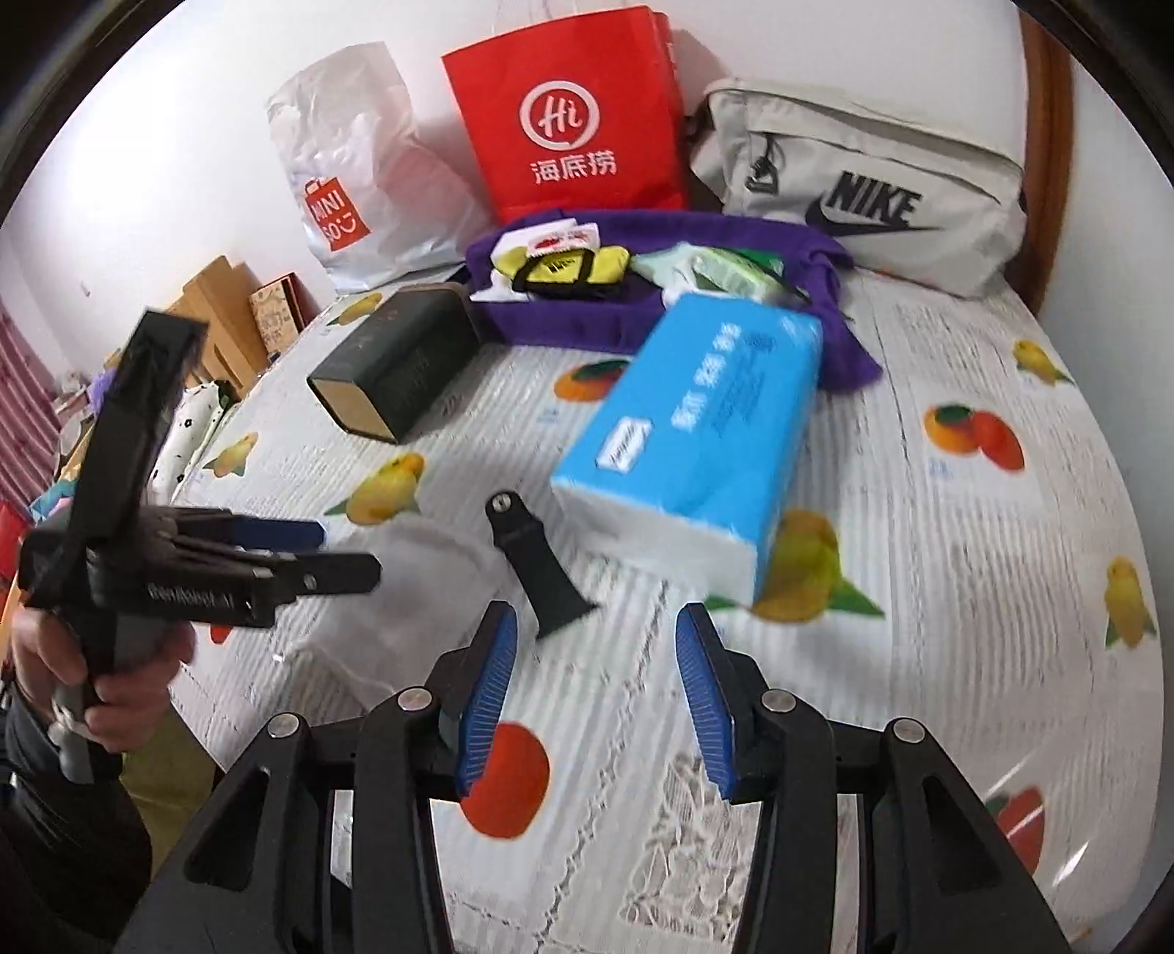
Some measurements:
Input: What depth would a depth sensor at the camera report for the red paper bag at <580, 153> in m? Just the number.
Output: 0.380
Input: Measured side to side, is the blue tissue pack larger than 0.2 meters?
Output: no
Input: Estimate depth: the blue tissue pack. Report lengths in m. Just the number.
Output: 0.167
Input: camera to the purple cloth at <617, 326> distance pls
Report lengths in m. Just the number.
Output: 0.296
Input: How much is the distance from the blue tissue pack at <674, 481> to the purple cloth at <617, 326> in m? Just the number.
Output: 0.172
